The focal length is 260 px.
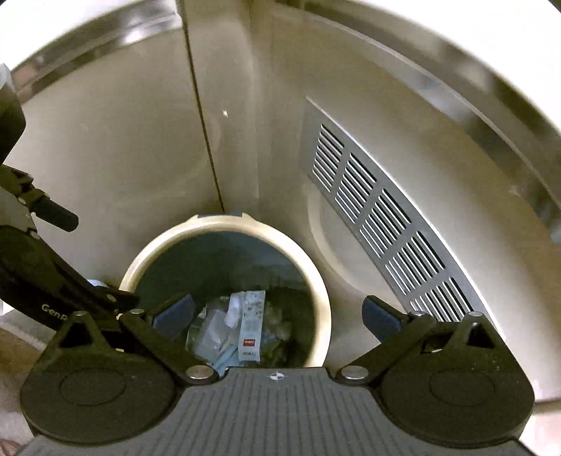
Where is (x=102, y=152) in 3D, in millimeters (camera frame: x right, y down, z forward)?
(-179, -83, 212)

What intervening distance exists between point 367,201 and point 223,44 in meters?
0.196

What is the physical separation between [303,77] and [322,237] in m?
0.181

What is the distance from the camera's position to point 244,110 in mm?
277

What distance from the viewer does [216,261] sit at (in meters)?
0.389

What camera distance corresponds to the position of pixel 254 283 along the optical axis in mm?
456

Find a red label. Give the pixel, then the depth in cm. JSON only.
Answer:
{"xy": [249, 343], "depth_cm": 41.5}

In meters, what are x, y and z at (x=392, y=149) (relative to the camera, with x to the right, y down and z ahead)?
(0.072, -0.054, 0.149)

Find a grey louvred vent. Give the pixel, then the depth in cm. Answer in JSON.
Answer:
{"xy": [386, 225], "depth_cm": 19.2}

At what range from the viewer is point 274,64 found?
215 mm

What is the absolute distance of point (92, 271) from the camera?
327mm

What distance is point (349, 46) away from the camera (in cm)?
12.9

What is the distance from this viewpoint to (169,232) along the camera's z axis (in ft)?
0.983

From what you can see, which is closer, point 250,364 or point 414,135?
point 414,135

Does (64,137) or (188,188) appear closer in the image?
(64,137)

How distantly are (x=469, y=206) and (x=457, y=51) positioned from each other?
82 mm

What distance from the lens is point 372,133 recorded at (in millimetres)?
159

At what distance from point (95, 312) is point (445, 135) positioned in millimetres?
211

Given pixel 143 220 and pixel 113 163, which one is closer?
pixel 113 163
